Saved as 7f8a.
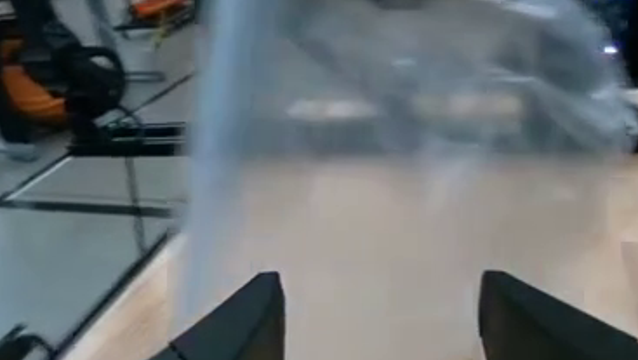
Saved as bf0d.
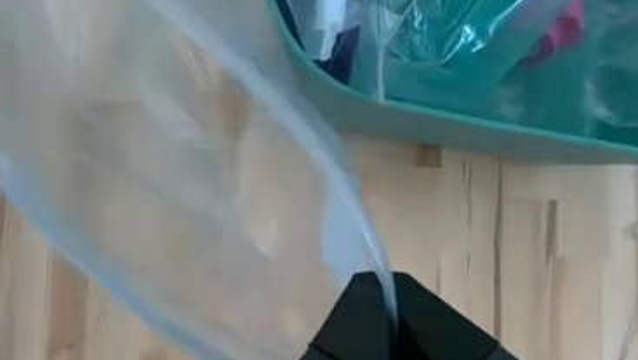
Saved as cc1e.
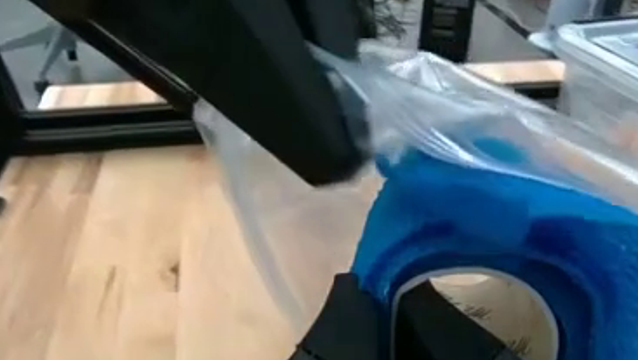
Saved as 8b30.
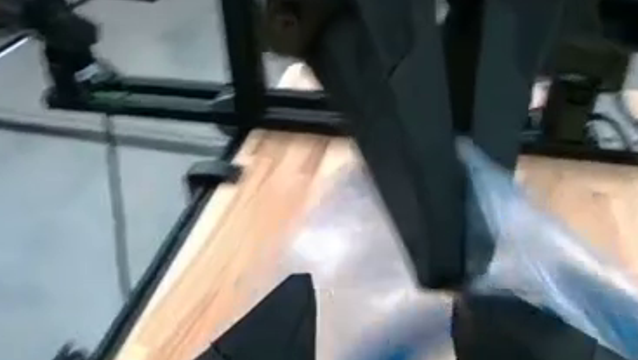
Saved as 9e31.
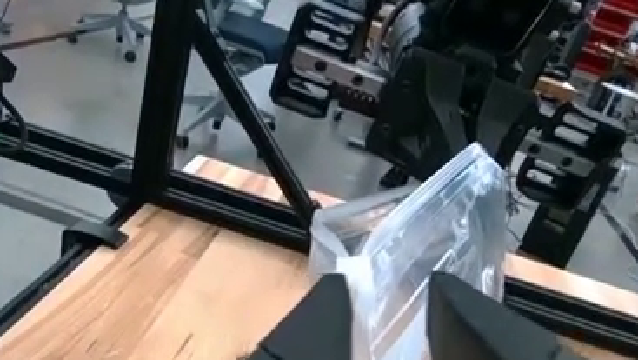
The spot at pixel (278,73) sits 29.6 centimeters from the camera.
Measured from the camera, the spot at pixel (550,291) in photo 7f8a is 42.0 centimeters away.
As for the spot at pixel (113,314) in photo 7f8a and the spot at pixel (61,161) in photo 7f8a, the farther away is the spot at pixel (61,161) in photo 7f8a.
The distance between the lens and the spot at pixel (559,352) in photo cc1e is 10.3 centimeters.
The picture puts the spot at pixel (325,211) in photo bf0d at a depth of 31.4 centimeters.
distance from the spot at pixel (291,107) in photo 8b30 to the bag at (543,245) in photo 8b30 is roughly 63.3 centimeters
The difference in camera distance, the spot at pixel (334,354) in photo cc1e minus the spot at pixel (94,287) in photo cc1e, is -38.4 centimeters.
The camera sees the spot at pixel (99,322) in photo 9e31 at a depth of 49.1 centimeters.
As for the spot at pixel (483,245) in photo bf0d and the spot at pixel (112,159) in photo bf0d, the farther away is the spot at pixel (483,245) in photo bf0d.
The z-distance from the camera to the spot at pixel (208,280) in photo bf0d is 30.2 centimeters.
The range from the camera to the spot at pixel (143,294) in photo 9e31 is 54.0 centimeters.
